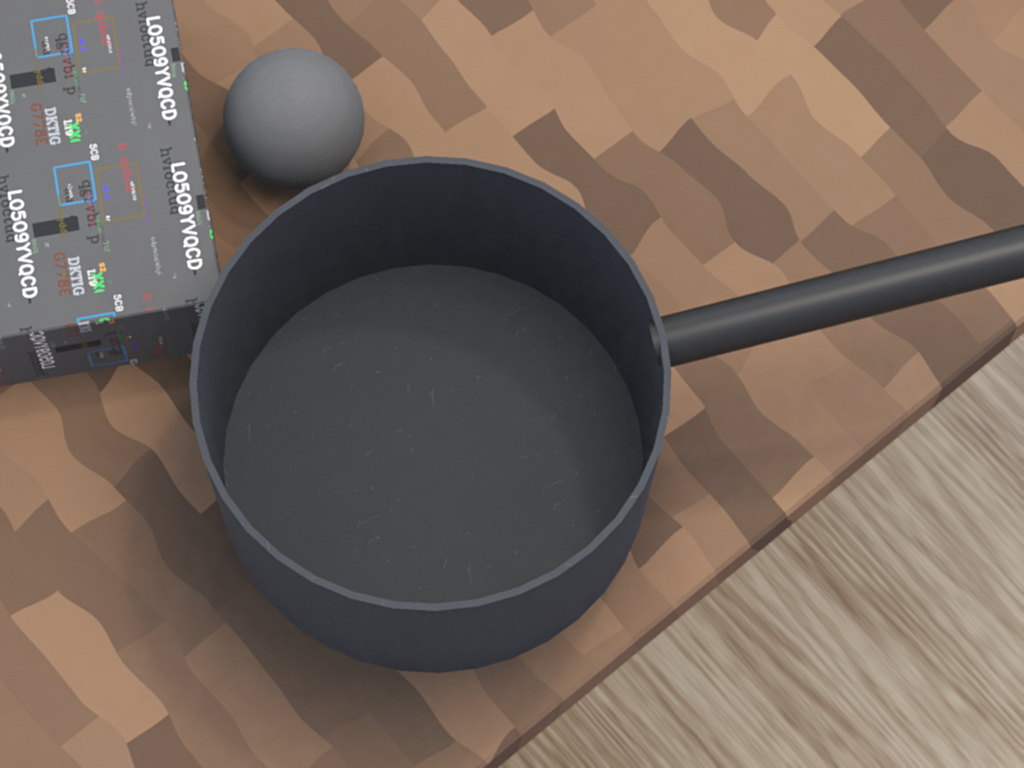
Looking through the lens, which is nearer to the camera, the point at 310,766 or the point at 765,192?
the point at 310,766

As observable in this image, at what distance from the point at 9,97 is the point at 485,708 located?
1.130 ft

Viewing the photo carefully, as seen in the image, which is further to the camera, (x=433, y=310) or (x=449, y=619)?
(x=433, y=310)

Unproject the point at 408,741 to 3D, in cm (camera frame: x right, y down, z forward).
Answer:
(-4.5, 15.6, 138.2)

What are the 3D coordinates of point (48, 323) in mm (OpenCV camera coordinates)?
(-202, -26, 1379)

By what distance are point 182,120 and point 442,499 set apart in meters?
0.205

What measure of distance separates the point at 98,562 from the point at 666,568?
0.252 metres

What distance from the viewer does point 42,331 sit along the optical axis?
1.379m

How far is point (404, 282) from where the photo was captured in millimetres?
1448

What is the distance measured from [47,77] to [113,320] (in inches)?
4.71

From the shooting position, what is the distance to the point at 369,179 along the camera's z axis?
1354 millimetres

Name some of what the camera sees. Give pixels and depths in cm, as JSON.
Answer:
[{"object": "ball", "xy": [293, 118], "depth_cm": 141.2}]

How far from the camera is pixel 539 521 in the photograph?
1412mm

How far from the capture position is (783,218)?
1466 mm

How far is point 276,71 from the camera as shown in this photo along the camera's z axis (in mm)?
1419

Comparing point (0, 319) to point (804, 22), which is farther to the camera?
point (804, 22)

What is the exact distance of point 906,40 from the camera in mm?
1496

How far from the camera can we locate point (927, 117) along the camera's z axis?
1.483m
